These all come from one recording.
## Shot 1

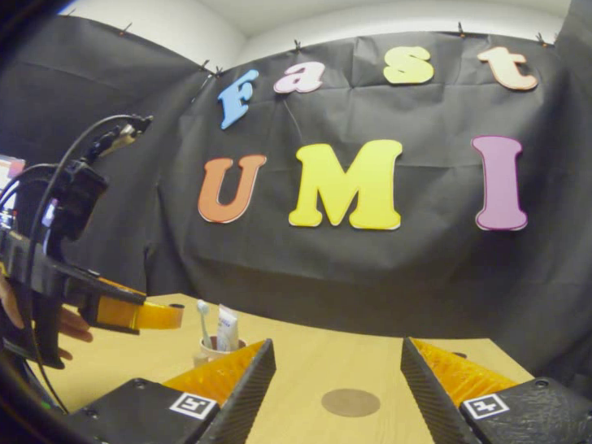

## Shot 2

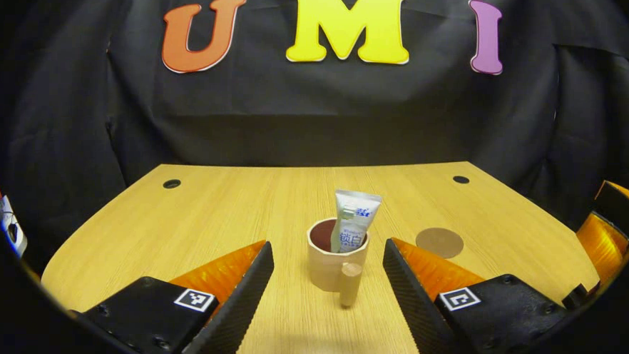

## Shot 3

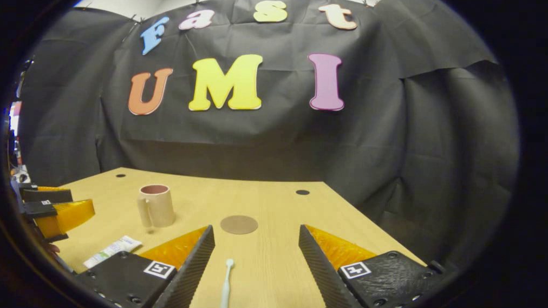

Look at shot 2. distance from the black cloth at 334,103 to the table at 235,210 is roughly 381 millimeters
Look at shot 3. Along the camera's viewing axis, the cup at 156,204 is 301 millimeters out.
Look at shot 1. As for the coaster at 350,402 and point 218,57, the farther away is point 218,57.
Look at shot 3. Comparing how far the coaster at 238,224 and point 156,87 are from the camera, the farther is point 156,87.
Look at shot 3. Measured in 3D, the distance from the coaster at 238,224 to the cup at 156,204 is 206 millimeters.
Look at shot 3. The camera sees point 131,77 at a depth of 726 millimeters.
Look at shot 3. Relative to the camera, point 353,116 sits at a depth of 688 millimeters.
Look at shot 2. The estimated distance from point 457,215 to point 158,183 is 708 millimeters.
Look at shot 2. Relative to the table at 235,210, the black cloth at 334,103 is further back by 126 millimeters.
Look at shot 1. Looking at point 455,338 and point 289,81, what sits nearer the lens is point 455,338.
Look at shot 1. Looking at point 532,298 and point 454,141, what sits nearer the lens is point 532,298.
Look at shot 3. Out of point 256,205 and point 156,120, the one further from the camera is point 156,120.
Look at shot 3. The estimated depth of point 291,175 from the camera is 763 millimeters.
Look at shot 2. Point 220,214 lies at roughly 414 millimeters from the camera.
